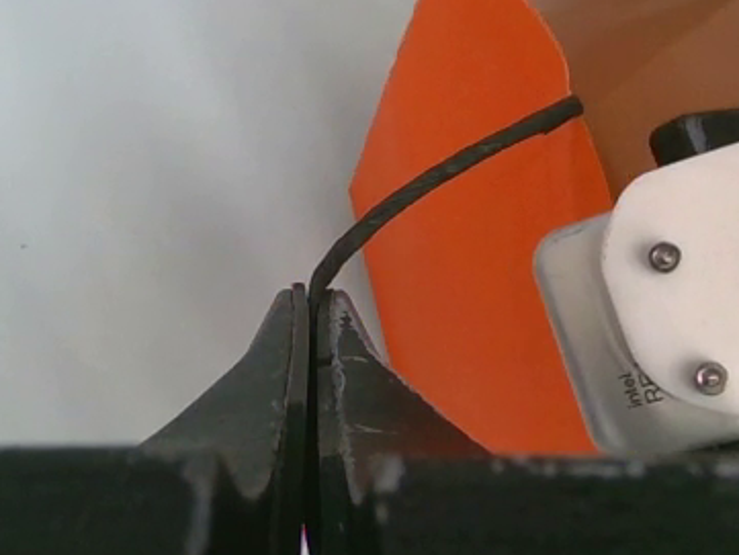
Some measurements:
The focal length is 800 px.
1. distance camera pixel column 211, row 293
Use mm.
444 mm.
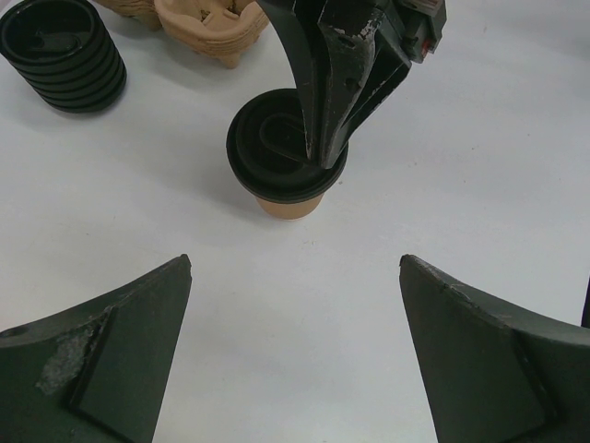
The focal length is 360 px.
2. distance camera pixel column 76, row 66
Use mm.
323 mm.
